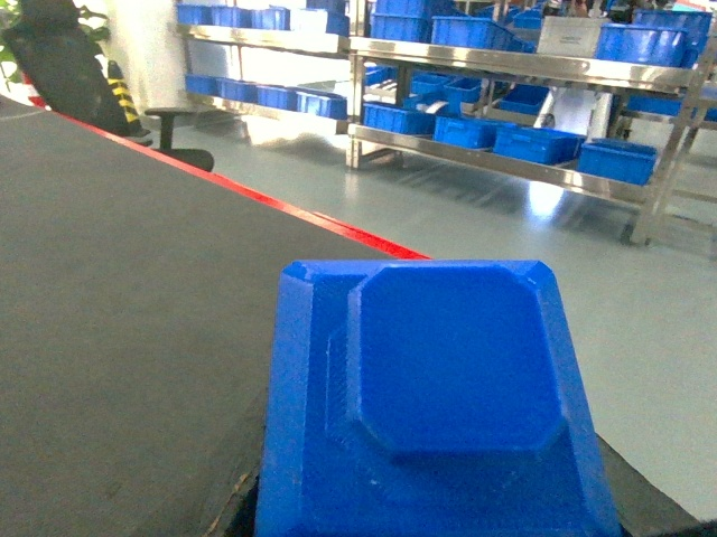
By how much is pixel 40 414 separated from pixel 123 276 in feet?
0.71

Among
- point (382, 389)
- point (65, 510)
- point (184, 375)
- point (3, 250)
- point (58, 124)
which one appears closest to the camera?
point (382, 389)

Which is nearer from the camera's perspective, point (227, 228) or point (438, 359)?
point (438, 359)

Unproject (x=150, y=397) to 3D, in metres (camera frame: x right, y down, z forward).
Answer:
(-0.178, 0.096, 0.367)

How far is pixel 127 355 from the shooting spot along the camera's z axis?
409 millimetres

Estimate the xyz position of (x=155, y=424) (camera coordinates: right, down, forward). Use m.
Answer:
(-0.163, 0.110, 0.344)

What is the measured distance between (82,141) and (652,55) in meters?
2.36

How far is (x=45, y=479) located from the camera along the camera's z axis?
298 mm

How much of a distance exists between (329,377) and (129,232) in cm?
67.0

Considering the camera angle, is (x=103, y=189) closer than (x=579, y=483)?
No

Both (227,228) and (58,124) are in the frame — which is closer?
(227,228)

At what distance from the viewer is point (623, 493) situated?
6.5cm

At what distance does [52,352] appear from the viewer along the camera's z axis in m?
0.41

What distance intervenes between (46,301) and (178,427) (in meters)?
0.26

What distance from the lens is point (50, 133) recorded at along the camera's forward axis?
3.417ft

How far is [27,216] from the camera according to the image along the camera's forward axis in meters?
0.67

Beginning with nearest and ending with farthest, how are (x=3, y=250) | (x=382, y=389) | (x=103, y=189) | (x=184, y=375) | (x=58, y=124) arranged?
(x=382, y=389) → (x=184, y=375) → (x=3, y=250) → (x=103, y=189) → (x=58, y=124)

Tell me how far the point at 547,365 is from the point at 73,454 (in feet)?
1.18

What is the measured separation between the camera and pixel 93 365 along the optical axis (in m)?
0.40

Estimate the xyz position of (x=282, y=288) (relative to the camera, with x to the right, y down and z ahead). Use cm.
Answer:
(-1.4, 0.1, 7.3)

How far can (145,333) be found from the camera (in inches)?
17.29

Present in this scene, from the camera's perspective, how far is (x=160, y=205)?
72.5 centimetres

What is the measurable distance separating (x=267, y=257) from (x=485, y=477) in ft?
1.81
